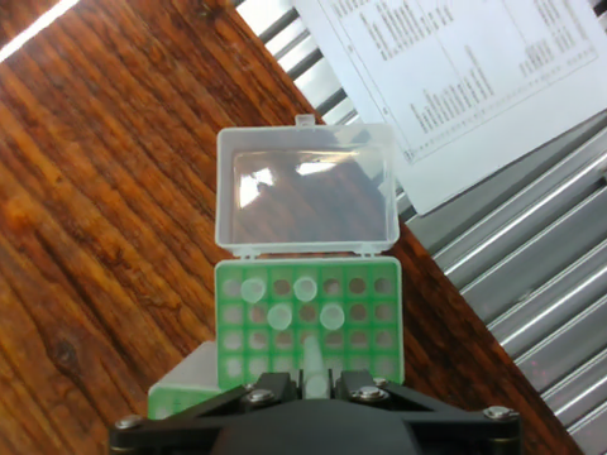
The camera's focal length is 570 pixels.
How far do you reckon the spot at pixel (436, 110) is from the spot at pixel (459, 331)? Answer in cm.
19.7
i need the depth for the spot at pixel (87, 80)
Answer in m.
0.516
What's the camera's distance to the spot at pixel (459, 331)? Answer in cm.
50.7
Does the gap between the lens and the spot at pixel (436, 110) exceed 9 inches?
yes
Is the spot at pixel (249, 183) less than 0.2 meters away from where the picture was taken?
no
